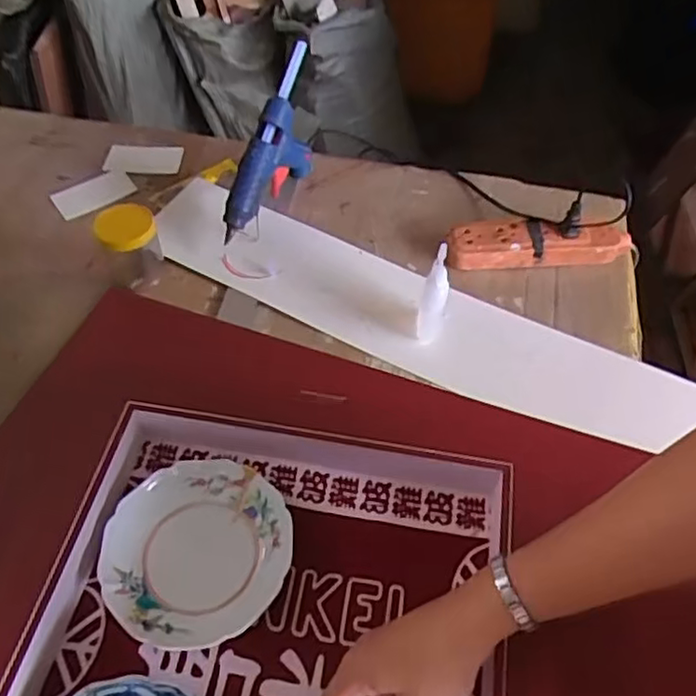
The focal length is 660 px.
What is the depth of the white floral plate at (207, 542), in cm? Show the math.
Edges: (99, 554), (292, 554)
True size ~ 15.4 cm
Size in pixels = 292 - 99 = 193 px
Distance from the camera = focal length * true size / size in pixels = 660 * 15.4 / 193 = 52.7 cm
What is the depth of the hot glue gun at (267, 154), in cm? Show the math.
Edges: (308, 48), (225, 236)
True size ~ 23.5 cm
Size in pixels = sqrt((308 - 225)**2 + (236 - 48)**2) = 206 px
Distance from the camera = focal length * true size / size in pixels = 660 * 23.5 / 206 = 75.3 cm
